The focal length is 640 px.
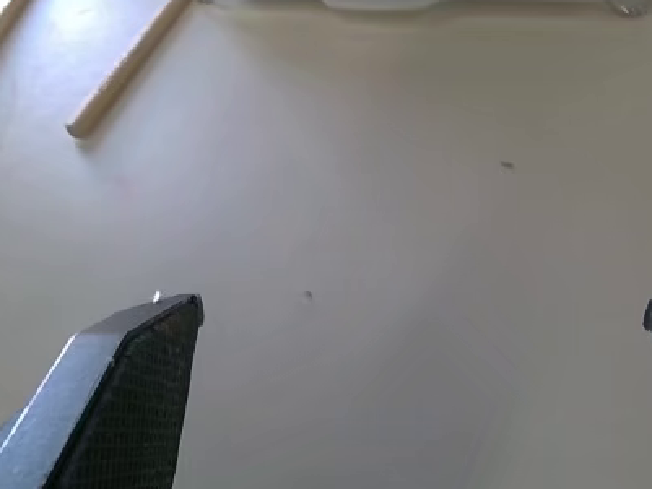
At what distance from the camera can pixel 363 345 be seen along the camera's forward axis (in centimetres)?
16.8

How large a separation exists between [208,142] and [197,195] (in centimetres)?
2.9

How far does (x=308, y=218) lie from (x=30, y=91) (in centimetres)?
17.1

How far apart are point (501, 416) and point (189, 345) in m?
0.084

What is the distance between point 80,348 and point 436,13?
9.05 inches

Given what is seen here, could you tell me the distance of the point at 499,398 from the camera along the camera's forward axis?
5.93 inches

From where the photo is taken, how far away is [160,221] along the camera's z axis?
0.218 m

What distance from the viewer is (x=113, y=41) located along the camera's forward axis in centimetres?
31.1

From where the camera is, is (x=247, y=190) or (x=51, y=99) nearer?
(x=247, y=190)

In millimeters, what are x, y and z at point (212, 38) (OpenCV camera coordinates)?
(-51, -93, 294)

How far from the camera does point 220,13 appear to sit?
1.007 feet

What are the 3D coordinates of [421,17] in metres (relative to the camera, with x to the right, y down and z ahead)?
(0.039, -0.093, 0.266)

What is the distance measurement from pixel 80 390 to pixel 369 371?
10.3cm

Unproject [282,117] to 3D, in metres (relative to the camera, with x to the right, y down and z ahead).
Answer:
(-0.016, -0.047, 0.243)

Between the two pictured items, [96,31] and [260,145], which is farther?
[96,31]

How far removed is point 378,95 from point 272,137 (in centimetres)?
4.2

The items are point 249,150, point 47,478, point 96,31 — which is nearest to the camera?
point 47,478

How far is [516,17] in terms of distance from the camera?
251 mm

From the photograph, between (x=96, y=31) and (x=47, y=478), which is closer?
(x=47, y=478)

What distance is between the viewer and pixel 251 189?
8.63 inches

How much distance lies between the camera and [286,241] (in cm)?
19.9

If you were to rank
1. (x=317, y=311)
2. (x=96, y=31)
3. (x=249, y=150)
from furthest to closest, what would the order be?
(x=96, y=31) → (x=249, y=150) → (x=317, y=311)

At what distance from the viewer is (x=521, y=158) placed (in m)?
0.201
